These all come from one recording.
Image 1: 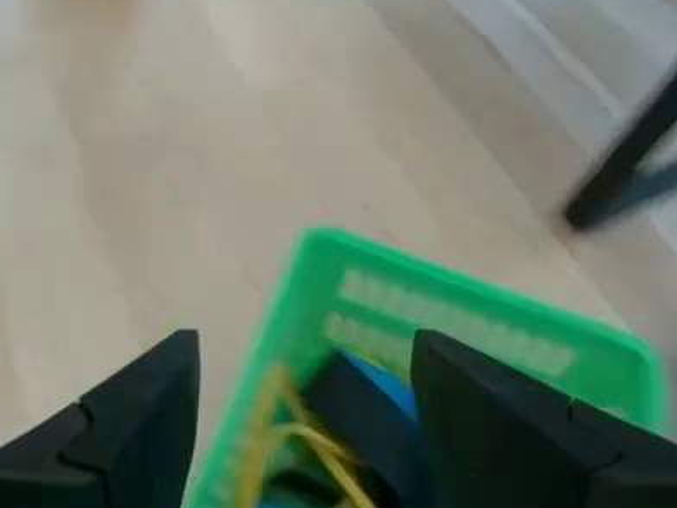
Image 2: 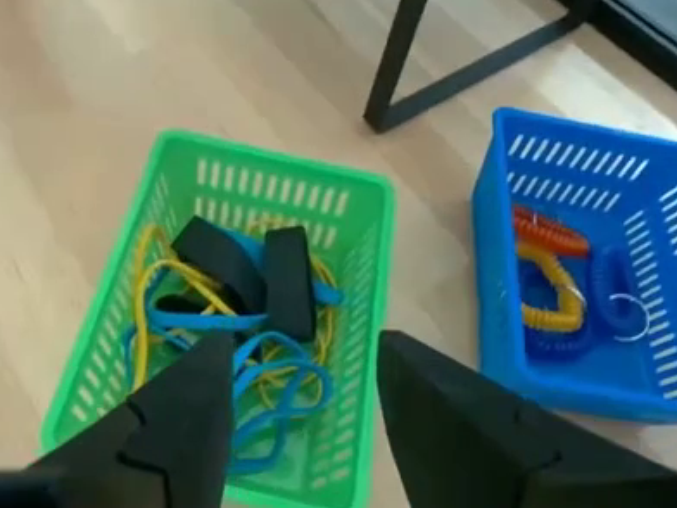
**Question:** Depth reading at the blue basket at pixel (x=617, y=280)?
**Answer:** 33.0 cm or so.

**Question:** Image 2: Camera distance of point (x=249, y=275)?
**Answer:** Roughly 25.6 cm.

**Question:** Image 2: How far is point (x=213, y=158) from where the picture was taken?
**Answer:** Approximately 26.0 cm.

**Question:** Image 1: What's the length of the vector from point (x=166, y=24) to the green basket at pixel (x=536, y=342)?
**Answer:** About 24.7 cm.

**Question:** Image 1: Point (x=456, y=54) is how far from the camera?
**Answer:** It's roughly 32.8 cm from the lens.

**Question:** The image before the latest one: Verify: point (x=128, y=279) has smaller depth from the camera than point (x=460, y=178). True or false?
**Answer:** true

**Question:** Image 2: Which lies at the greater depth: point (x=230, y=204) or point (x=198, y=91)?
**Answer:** Point (x=198, y=91) is more distant.

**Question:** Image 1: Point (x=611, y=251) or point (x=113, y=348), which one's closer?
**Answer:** Should be point (x=113, y=348).

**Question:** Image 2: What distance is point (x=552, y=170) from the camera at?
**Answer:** It's roughly 33.5 cm from the lens.

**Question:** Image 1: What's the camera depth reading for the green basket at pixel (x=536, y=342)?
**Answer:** Estimated at 18.8 cm.

